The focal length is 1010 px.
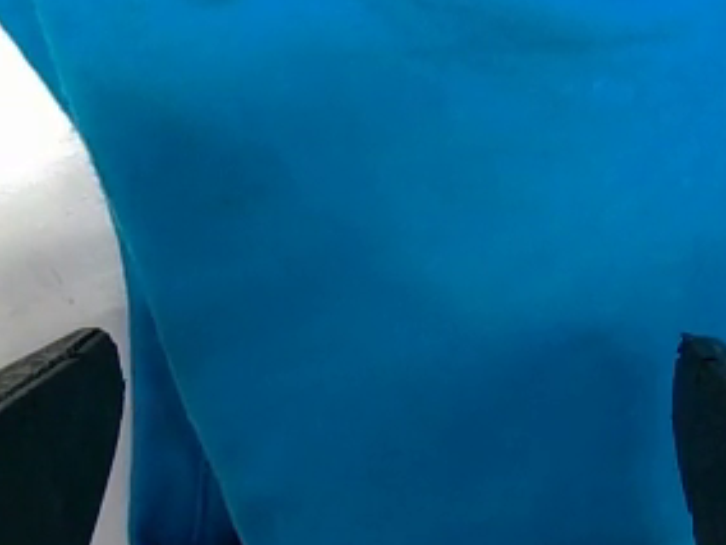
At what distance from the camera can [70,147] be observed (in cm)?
17.1

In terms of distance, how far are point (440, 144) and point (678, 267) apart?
45 millimetres

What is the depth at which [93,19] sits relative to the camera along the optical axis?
140mm

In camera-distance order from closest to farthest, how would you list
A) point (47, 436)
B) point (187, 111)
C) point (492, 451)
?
1. point (47, 436)
2. point (187, 111)
3. point (492, 451)

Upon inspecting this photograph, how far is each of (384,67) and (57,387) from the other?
0.223 ft

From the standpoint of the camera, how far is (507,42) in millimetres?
159

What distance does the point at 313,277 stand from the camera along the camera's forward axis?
0.162m

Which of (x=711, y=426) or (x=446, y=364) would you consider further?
(x=446, y=364)

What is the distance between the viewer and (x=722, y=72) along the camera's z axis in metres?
0.162

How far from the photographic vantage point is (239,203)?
15.7cm

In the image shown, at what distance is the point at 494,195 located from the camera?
6.39 inches

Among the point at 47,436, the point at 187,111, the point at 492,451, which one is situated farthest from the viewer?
the point at 492,451

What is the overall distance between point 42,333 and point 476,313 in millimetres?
75

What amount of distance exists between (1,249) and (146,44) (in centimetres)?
5.0

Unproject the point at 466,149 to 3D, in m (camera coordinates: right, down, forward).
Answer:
(0.017, -0.020, 0.161)

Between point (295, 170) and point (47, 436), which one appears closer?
point (47, 436)

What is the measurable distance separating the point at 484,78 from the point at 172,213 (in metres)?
0.053

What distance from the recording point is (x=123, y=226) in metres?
0.157

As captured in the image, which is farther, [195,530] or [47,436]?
[195,530]

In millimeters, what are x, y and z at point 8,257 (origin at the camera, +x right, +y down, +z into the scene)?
(-60, -3, 174)

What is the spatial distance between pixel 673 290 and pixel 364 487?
62mm

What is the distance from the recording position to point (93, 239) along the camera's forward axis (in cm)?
17.5

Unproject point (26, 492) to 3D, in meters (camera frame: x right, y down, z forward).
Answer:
(-0.039, 0.025, 0.120)
